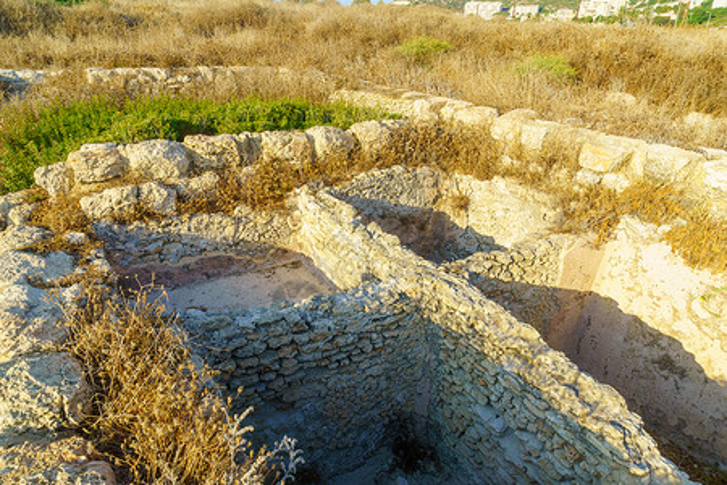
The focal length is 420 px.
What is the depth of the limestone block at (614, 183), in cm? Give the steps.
Opposite edges: (603, 175), (628, 187)
Real size ≈ 34.9 cm
Size in the image = √((628 - 603)² + (187 - 175)²) = 28 px
Distance from the camera = focal length · real size / size in the image = 420 · 34.9 / 28 = 523.5 cm
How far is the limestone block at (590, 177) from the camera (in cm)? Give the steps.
Opposite edges: (576, 173), (600, 181)
Real size ≈ 33.2 cm
Size in the image = √((600 - 576)² + (181 - 173)²) = 25 px
Distance from the camera = focal length · real size / size in the image = 420 · 33.2 / 25 = 557.8 cm
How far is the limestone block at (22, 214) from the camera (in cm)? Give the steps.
Opposite edges: (7, 224), (34, 205)
Real size ≈ 37.4 cm
Size in the image = √((34 - 7)² + (224 - 205)²) = 33 px
Distance from the camera = focal length · real size / size in the image = 420 · 37.4 / 33 = 476.0 cm
